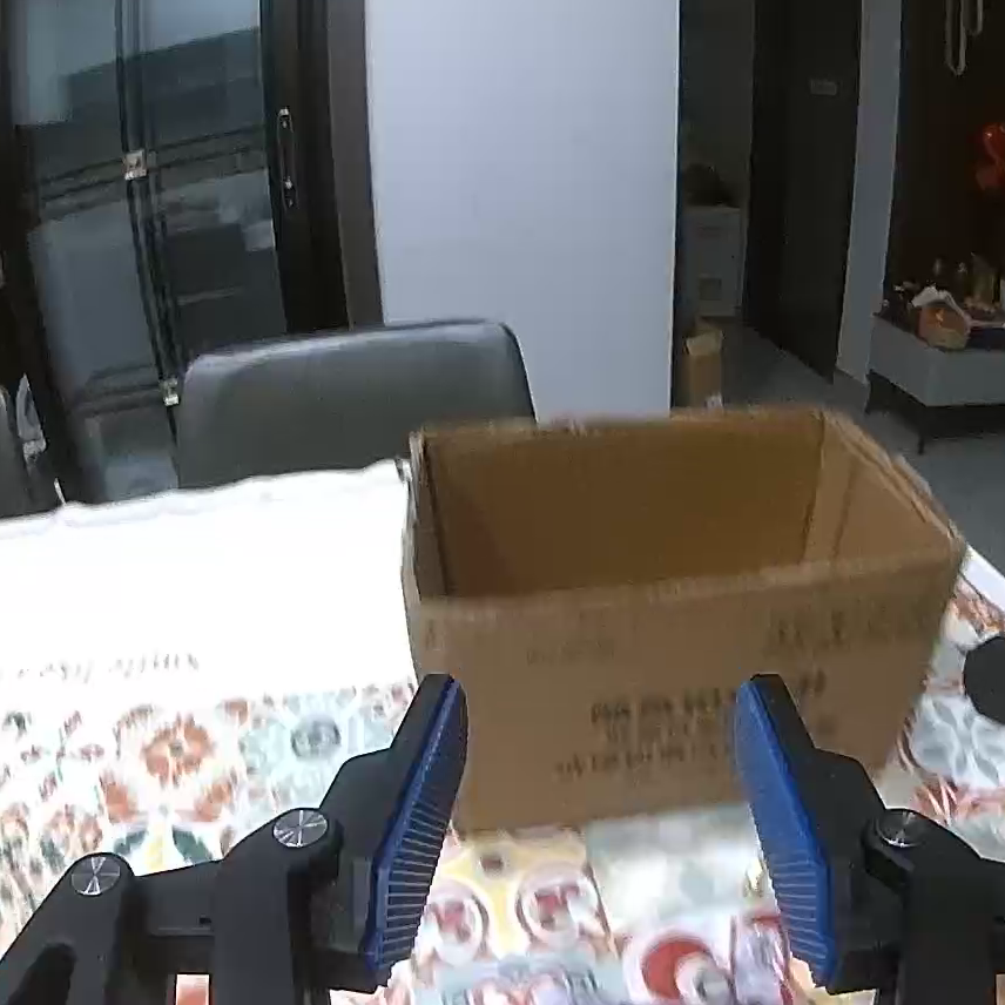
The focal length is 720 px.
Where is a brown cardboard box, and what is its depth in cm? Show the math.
Location: (527, 551)
Edge pixels: (674, 415), (698, 802)
Apparent size = sqrt((698 - 674)^2 + (802 - 415)^2) = 388 px
Real size ≈ 19.9 cm
Distance from the camera = focal length * real size / apparent size = 720 * 19.9 / 388 = 36.9 cm
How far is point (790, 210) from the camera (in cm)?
297.6
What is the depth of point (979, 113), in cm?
204.9
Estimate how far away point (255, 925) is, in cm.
6.4
